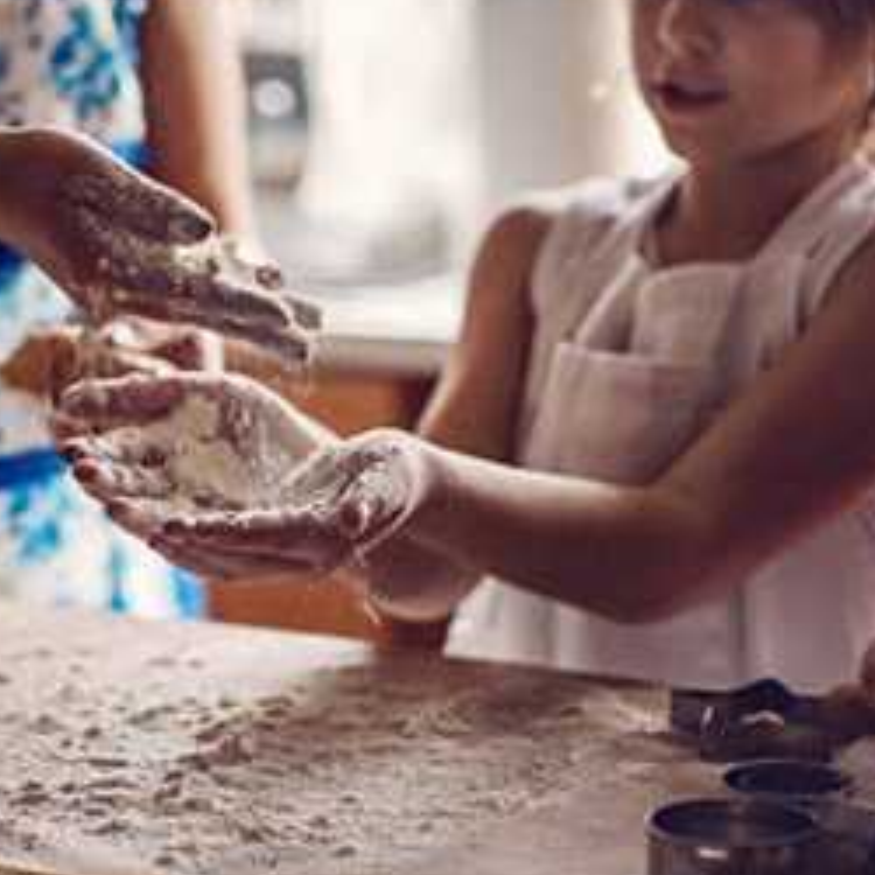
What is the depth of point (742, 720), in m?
1.245
